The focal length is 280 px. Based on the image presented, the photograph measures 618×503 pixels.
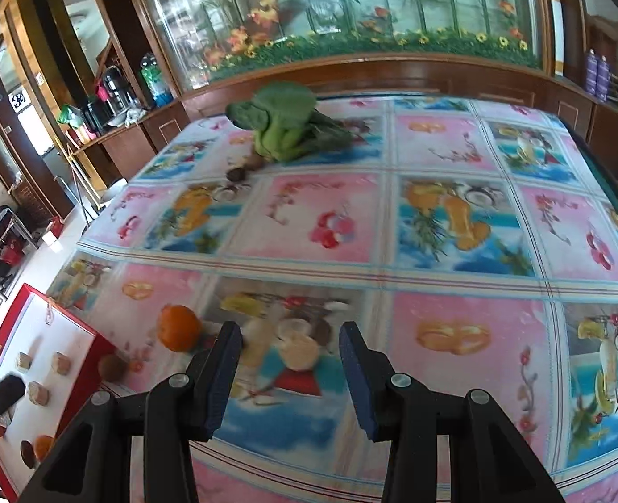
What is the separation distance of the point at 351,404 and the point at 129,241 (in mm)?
310

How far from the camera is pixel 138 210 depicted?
337 mm

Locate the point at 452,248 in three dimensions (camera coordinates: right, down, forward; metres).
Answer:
(0.111, -0.003, 0.193)

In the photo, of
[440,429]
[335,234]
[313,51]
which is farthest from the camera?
[313,51]

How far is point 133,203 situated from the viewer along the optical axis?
35.1 cm

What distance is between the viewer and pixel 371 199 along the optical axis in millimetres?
248

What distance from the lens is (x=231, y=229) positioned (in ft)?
0.855

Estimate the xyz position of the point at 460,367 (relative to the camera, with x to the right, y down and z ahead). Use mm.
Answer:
(91, 68, 136)

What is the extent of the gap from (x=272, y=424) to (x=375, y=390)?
97mm

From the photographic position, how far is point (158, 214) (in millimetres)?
317

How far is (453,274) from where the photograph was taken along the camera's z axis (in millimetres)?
178

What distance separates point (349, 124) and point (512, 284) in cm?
29.5

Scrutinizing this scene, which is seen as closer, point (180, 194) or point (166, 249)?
point (166, 249)

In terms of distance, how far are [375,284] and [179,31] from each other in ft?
4.623

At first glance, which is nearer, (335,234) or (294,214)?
(335,234)

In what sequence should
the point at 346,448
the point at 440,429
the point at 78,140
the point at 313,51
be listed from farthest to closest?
the point at 78,140, the point at 313,51, the point at 346,448, the point at 440,429

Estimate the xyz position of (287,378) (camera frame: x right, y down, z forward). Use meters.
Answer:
(-0.013, 0.077, 0.156)

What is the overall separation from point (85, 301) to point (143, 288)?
0.100 meters

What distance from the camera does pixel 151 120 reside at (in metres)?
1.087

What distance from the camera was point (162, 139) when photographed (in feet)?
3.853

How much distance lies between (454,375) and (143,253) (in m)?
0.312

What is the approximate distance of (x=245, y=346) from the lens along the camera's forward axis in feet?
0.574

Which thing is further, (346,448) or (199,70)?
(199,70)
